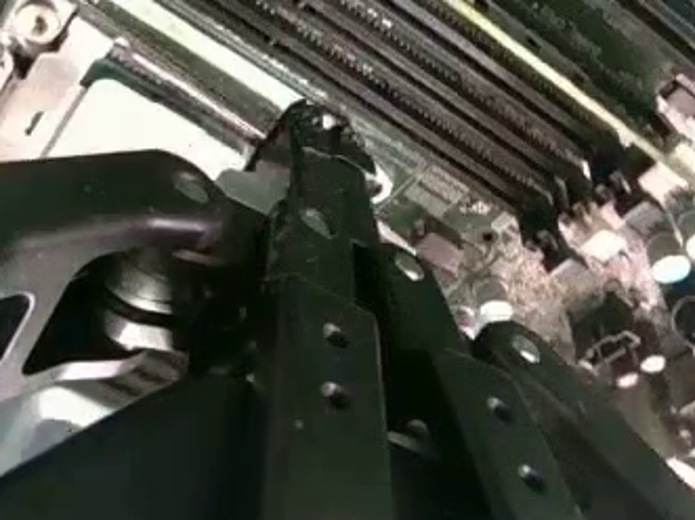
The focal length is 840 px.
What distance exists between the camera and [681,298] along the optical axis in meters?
0.228

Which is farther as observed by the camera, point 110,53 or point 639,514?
point 110,53

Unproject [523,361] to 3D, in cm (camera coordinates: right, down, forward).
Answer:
(2.3, 1.3, 11.6)

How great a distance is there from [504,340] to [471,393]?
0.026 m

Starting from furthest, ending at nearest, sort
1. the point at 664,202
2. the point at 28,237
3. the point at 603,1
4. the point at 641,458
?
1. the point at 664,202
2. the point at 603,1
3. the point at 641,458
4. the point at 28,237

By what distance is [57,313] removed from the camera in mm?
104

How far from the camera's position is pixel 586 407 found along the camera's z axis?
0.113m

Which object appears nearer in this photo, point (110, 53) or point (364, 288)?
point (364, 288)

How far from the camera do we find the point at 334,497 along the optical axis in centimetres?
7.0

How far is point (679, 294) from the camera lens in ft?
0.743

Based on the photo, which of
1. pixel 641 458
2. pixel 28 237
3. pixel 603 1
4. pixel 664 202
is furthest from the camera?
pixel 664 202

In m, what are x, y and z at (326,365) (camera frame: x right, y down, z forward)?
(-0.002, 0.011, 0.086)

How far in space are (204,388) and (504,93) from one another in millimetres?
123

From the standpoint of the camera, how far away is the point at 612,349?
24.2cm

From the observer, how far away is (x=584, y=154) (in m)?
0.197

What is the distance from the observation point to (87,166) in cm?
9.9

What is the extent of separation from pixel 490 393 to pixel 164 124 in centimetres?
11.9

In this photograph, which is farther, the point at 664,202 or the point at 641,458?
the point at 664,202

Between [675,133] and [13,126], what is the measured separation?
154 millimetres

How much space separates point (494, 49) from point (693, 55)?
41mm

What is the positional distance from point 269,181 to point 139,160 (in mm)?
32

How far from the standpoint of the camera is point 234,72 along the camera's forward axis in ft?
0.602

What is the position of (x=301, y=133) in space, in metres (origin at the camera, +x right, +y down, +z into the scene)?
(-0.008, -0.022, 0.144)
